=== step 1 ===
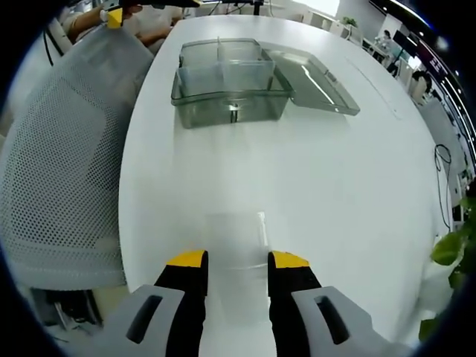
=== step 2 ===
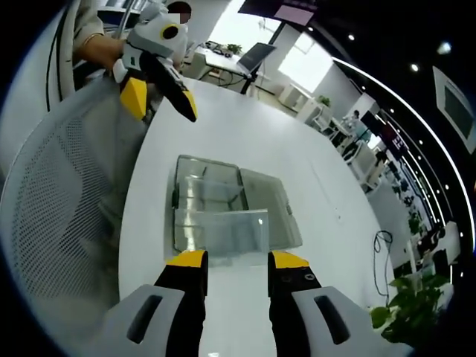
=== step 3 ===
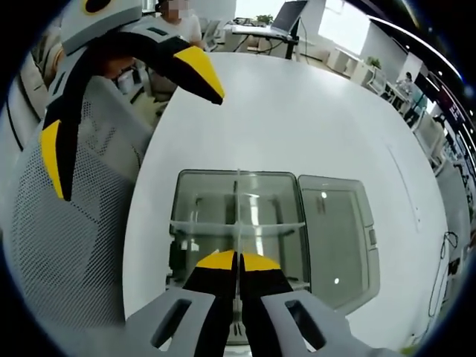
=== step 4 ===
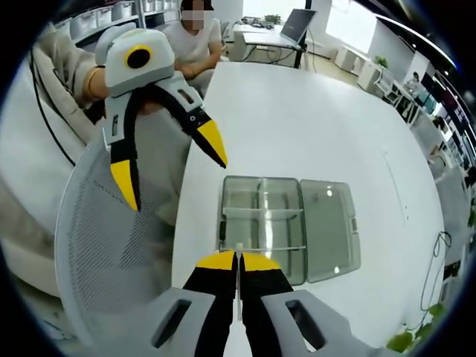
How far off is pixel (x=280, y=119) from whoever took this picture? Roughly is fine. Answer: about 37 cm
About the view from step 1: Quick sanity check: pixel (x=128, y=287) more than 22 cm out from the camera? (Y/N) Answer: N
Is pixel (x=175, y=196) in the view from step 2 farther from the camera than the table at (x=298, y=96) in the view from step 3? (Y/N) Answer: N
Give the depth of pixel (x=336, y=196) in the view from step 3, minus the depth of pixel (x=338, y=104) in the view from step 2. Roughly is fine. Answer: -431 cm
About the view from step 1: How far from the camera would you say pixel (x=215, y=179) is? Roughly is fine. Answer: about 14 cm
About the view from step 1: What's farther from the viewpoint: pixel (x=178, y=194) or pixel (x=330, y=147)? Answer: pixel (x=330, y=147)
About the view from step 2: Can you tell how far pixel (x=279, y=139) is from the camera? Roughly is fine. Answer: about 59 cm
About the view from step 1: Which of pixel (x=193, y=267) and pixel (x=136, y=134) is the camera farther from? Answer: pixel (x=136, y=134)
